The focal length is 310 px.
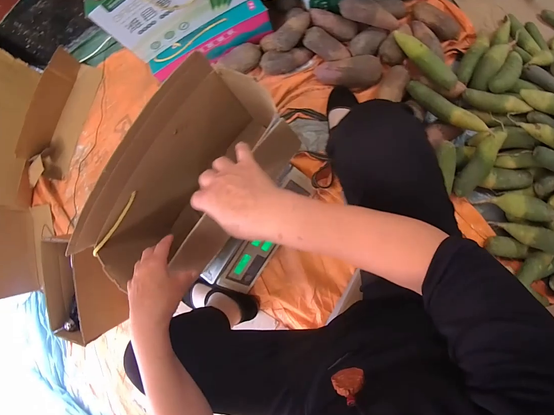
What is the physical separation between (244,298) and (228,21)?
71.2 cm

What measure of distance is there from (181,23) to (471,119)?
747mm

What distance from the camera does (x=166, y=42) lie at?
2.290ft

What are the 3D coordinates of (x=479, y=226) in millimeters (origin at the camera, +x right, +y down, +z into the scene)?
(523, 50, 680)

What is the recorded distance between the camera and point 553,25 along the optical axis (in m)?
0.586

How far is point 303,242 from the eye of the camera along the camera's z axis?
0.963ft

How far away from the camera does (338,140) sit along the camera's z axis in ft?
1.216

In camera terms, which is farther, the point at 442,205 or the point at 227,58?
the point at 227,58

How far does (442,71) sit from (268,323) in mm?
781

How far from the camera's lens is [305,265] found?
0.764 metres

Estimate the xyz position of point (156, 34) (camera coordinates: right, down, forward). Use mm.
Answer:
(-322, -425, 646)

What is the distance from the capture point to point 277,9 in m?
0.717

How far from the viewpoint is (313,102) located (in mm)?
769

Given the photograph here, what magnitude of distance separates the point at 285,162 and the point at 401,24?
0.575 metres

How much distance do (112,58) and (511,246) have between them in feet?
4.561

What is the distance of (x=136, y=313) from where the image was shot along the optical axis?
0.325 m

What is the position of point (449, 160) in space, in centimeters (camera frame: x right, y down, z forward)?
(39.4, -11.2, 62.8)

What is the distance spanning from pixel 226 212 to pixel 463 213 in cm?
64.9

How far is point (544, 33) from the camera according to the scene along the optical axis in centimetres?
60.2
